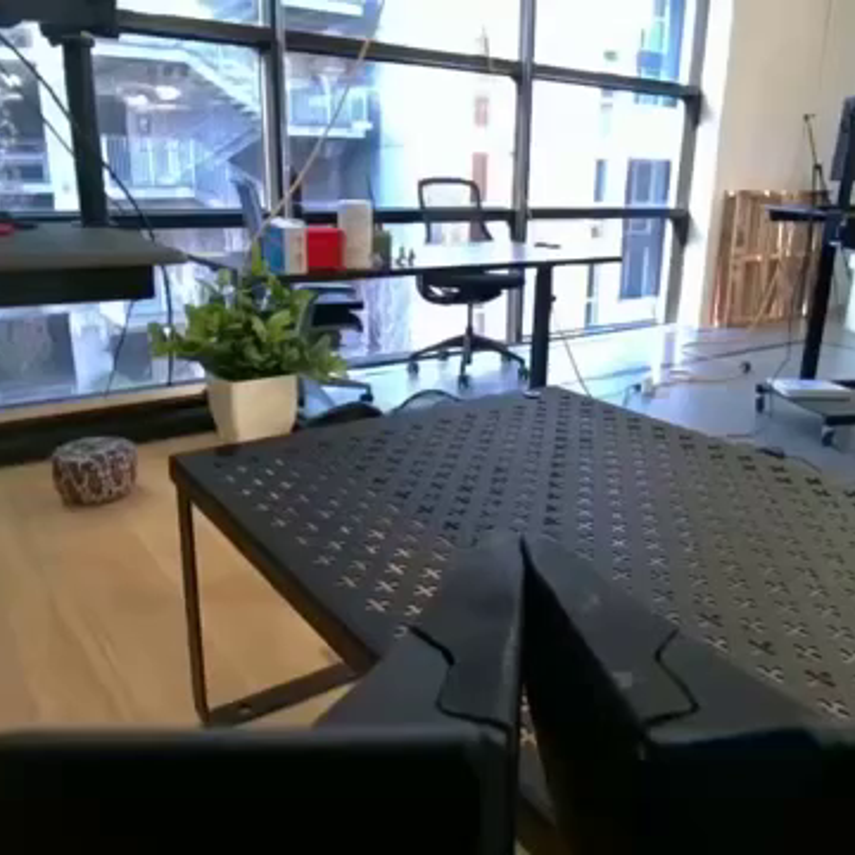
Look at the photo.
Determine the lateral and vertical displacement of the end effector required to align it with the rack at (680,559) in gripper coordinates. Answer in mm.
right by 62, down by 70
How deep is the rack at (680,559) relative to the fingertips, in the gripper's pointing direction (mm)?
123
